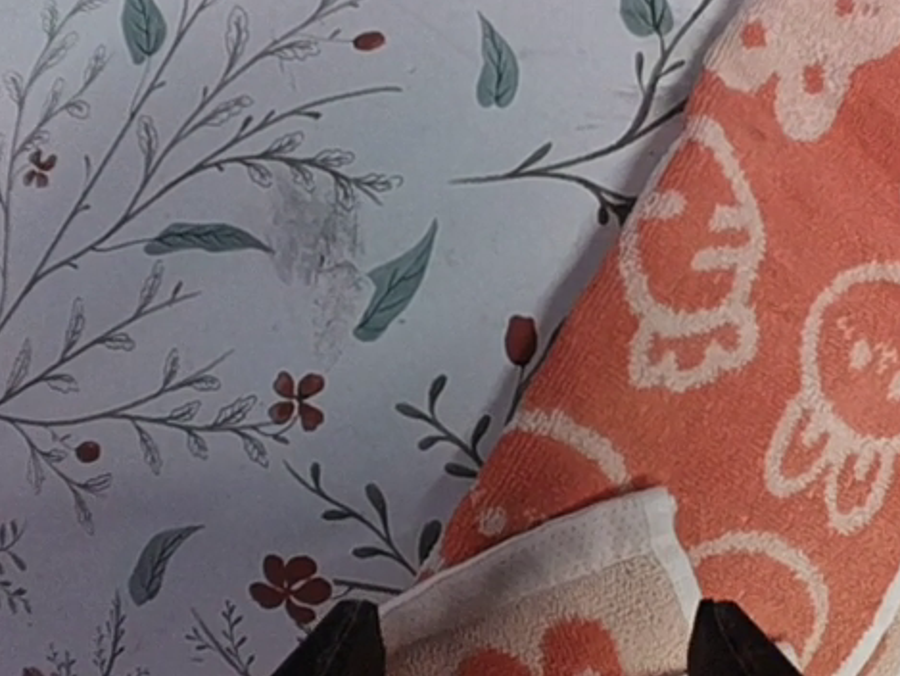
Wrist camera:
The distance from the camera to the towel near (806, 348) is 6 inches.
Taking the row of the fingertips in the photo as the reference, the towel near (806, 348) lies above it.
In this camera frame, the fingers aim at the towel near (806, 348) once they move up.
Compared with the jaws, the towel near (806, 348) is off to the right.
